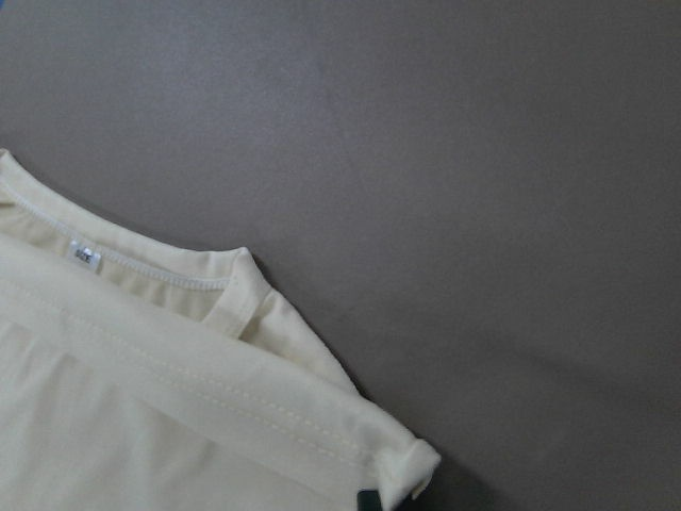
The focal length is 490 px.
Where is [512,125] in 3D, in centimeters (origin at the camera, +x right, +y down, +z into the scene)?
(6.2, -4.7, 18.0)

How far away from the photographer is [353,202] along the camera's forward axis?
0.19 m

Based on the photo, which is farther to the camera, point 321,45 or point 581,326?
point 321,45

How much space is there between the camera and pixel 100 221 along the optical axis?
0.23 m

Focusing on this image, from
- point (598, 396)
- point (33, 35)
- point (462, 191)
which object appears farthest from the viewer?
point (33, 35)

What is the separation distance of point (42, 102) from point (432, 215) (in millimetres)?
210

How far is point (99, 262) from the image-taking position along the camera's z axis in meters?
0.23

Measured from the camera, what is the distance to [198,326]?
0.20 metres

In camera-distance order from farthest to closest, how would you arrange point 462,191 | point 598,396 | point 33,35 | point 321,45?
point 33,35
point 321,45
point 462,191
point 598,396

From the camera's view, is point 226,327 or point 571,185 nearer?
point 571,185

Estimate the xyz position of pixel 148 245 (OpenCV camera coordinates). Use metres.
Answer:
(-0.086, -0.004, 0.218)

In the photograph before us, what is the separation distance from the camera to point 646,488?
0.15 metres

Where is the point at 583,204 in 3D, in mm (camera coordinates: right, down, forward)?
(83, -17, 169)

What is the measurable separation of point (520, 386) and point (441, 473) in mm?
41

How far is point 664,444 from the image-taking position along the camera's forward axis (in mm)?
152

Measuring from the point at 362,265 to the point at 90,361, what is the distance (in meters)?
0.13

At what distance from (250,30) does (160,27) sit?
5.0 cm

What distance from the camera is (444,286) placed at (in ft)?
0.59

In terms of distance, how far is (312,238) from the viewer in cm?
19.8

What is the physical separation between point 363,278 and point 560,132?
88 mm

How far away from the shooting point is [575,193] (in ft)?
0.56

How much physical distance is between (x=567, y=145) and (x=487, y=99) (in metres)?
0.03

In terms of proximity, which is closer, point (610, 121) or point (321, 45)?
point (610, 121)
